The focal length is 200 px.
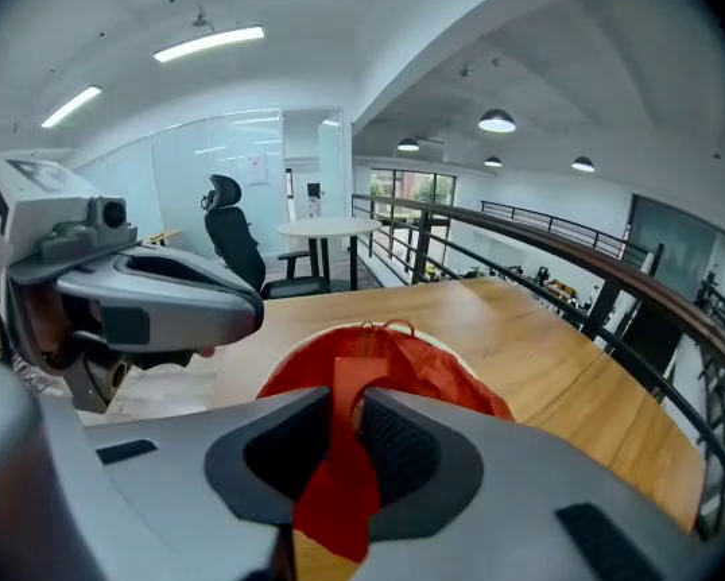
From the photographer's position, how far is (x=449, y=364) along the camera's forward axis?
0.153m

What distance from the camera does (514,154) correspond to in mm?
4965

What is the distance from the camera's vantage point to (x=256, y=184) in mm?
2724

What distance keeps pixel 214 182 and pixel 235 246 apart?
0.334 meters

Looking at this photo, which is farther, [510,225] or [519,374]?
[510,225]

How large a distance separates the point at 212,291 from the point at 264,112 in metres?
3.684

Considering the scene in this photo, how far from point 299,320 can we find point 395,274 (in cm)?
179.3

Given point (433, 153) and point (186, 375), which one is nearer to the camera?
point (186, 375)

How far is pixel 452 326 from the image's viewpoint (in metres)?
0.522

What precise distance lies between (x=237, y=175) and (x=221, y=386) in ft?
11.180

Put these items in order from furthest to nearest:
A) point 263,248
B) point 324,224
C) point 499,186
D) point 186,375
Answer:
point 499,186
point 263,248
point 324,224
point 186,375

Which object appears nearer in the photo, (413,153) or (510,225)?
(510,225)

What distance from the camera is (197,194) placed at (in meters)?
2.495

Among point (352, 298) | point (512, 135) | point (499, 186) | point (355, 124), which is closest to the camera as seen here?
point (352, 298)

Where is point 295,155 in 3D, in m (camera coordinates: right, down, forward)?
(-1.629, -3.393, 4.390)

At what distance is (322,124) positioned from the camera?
306.2 centimetres

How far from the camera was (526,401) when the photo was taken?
0.314 metres

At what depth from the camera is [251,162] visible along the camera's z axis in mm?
2549

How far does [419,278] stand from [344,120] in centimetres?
280.0

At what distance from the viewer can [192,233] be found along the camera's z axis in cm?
274.4

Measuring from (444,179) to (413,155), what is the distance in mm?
1774

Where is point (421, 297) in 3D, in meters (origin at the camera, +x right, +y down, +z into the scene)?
(0.192, 0.022, 0.654)

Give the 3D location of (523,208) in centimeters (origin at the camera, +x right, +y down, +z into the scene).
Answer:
(522.9, -263.6, 541.7)
